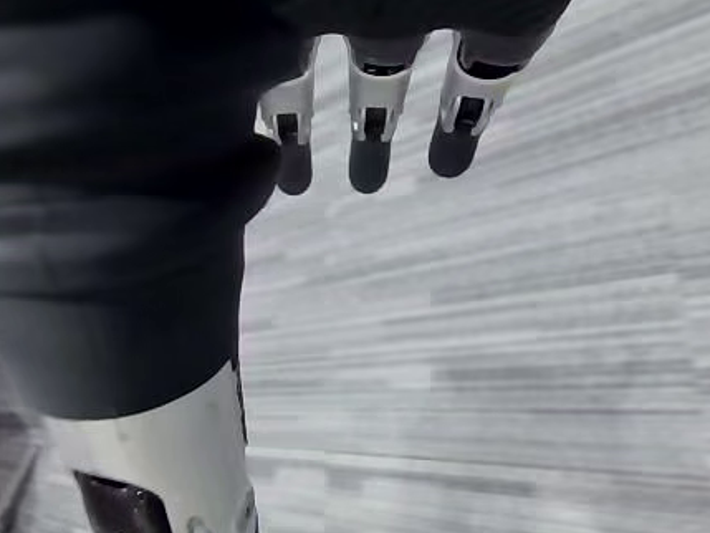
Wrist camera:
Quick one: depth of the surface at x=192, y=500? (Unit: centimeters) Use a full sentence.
The surface at x=192, y=500 sits 6.6 cm from the camera.
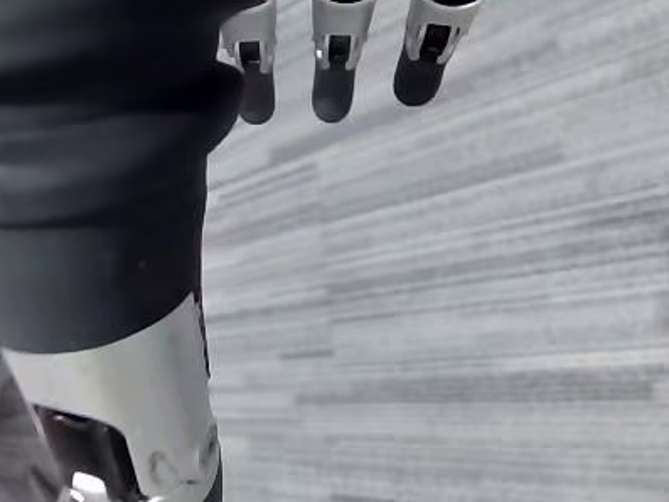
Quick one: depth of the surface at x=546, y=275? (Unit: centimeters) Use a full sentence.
The surface at x=546, y=275 sits 57.3 cm from the camera.
